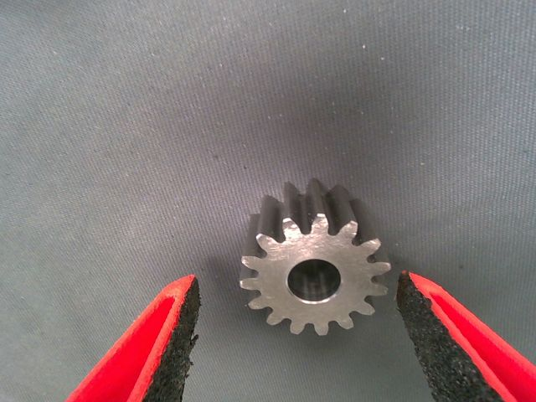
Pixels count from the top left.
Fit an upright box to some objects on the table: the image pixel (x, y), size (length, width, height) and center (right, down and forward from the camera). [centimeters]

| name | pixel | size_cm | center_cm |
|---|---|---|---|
| metal gear | [302, 260] | [3.9, 3.8, 2.5] | [1.3, 1.6, 10.0] |

